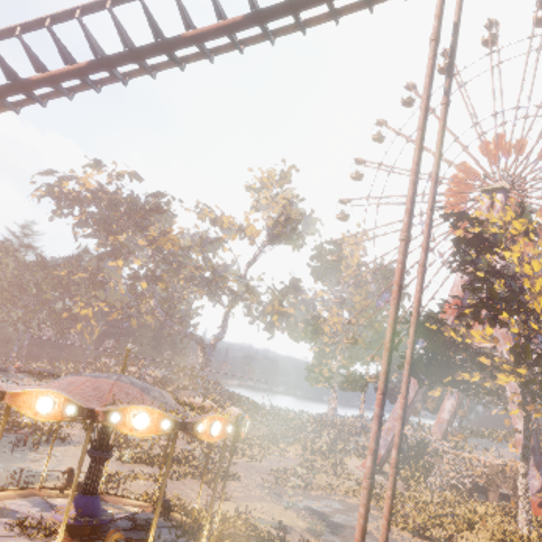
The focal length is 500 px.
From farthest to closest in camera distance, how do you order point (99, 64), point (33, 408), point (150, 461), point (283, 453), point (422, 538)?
point (283, 453)
point (150, 461)
point (422, 538)
point (99, 64)
point (33, 408)

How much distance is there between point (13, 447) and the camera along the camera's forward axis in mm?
27787

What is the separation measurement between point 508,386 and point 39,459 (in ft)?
105

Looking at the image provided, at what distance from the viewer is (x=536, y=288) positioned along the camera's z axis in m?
23.3

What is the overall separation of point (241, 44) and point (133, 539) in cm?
1428

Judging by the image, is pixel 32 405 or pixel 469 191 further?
pixel 469 191

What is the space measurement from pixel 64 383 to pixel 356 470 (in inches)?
1413

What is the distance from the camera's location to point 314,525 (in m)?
25.2

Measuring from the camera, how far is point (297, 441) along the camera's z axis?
154ft

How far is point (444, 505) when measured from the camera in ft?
114

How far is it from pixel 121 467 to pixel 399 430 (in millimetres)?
23116

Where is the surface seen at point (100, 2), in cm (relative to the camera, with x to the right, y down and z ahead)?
(-429, -691, 1317)

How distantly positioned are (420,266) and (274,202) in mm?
63620

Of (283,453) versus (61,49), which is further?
(283,453)

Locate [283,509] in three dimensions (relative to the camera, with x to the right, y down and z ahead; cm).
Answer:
(80, 1251, 2638)

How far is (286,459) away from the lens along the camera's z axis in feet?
136

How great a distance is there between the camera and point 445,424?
4800 centimetres

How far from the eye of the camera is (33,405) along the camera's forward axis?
11.3 m

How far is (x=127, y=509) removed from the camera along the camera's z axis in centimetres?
1706

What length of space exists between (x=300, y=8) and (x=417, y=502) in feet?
105

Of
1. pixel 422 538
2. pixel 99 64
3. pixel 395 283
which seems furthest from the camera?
pixel 422 538

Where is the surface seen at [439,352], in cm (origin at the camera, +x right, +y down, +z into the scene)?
(990, 469, 2829)

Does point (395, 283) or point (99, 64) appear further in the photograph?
point (99, 64)
